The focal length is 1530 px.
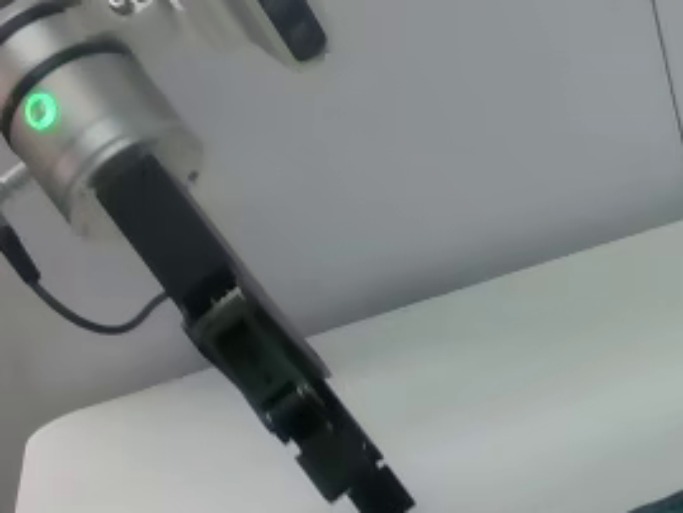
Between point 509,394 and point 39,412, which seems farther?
point 39,412

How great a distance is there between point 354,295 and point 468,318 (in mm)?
99

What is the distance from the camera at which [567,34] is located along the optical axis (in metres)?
0.869

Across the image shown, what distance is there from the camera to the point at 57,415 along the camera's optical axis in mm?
880

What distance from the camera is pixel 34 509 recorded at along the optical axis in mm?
744

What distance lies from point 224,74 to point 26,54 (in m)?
0.316

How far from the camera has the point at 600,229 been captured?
90.5 cm

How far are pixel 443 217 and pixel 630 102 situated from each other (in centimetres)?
12.9

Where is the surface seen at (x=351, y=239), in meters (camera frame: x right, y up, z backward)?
(0.006, 0.010, -0.888)

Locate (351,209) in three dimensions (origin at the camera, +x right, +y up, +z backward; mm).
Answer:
(6, 27, -883)

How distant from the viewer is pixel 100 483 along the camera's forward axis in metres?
0.748

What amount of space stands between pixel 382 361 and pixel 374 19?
19.5cm

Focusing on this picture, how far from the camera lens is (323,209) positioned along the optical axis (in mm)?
881

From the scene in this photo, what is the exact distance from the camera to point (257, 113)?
86.1cm

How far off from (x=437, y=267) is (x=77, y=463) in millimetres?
239

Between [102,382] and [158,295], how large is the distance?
59 millimetres

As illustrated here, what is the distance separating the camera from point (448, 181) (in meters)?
0.886

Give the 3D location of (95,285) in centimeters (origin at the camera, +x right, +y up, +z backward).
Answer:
(-13.3, -1.6, -85.9)

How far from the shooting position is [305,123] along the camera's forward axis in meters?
0.866
